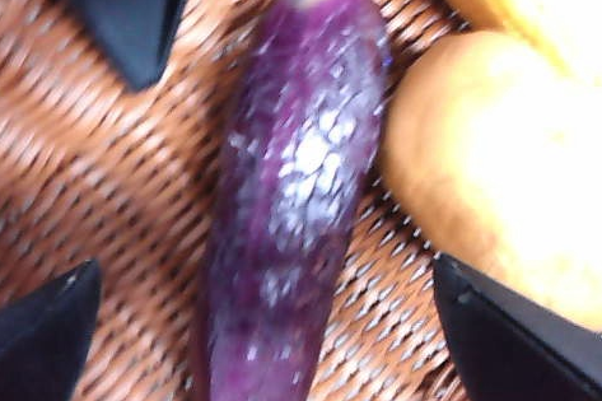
Q1. To crop away whatever lies beyond the potato, on the side opposite the purple eggplant, which edge of the image would you trim, right or left?
A1. right

Q2. Suppose a caption reads 'the potato appears on the right side of the purple eggplant'. Is the caption in error?
A2. no

